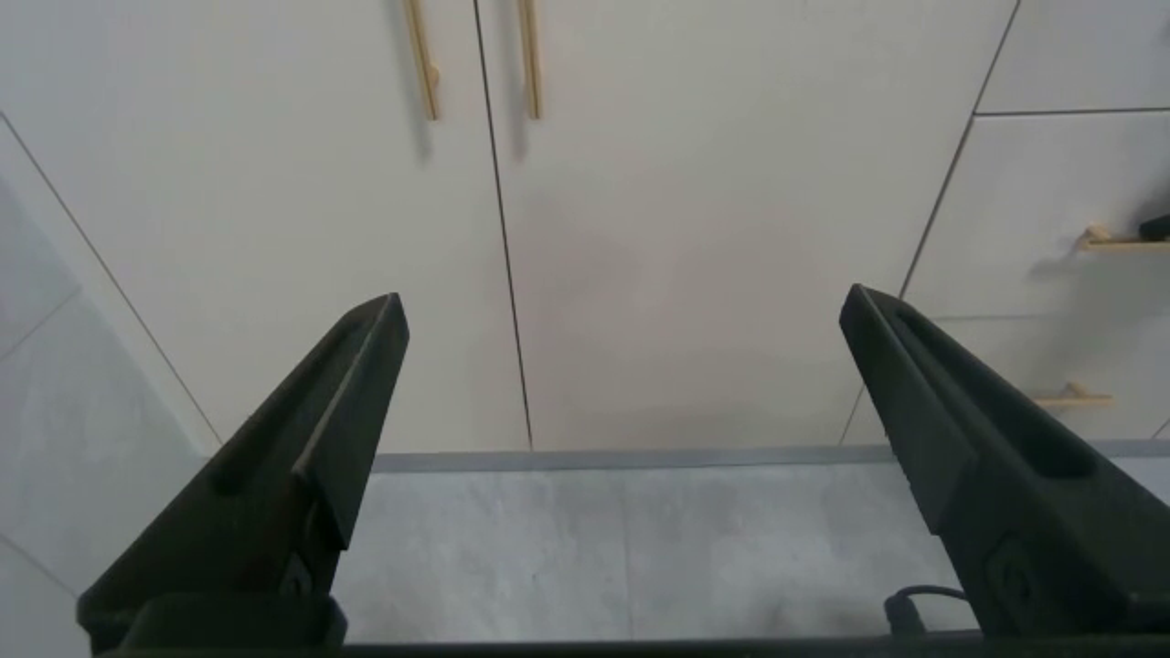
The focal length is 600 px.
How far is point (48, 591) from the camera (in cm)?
55.0
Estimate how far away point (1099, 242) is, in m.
0.56
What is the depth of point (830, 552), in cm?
76.9
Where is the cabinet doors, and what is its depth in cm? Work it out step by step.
Pixel: (733, 201)
Edge pixels: (510, 224), (922, 224)
Span in the image = 922 - 510 = 412 px
Real span ≈ 38.6 cm
Distance = focal length · real span / span in the image = 600 · 38.6 / 412 = 56.2 cm
